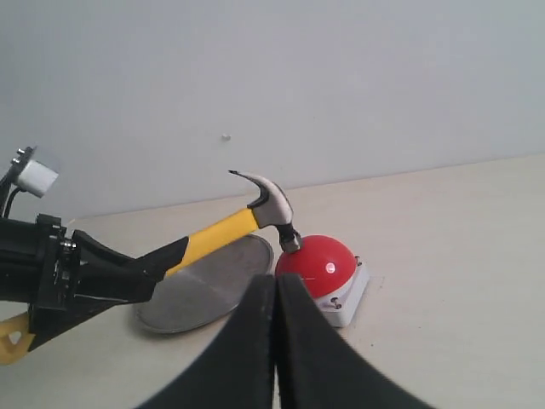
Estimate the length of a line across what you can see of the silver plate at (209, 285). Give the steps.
Actual span ≈ 19.0 cm
Edges: (141, 326), (272, 254)
Span in pixels = sqrt((272 - 141)^2 + (326 - 254)^2) = 149 px
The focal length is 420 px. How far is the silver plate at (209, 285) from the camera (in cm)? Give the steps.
Depth = focal length * actual span / span in pixels = 420 * 19.0 / 149 = 53.6 cm
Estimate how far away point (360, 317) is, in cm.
43.2
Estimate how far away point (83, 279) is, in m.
0.345
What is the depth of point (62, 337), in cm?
59.0
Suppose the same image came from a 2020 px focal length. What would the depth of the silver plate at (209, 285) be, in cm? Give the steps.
Depth = focal length * actual span / span in pixels = 2020 * 19.0 / 149 = 257.6 cm
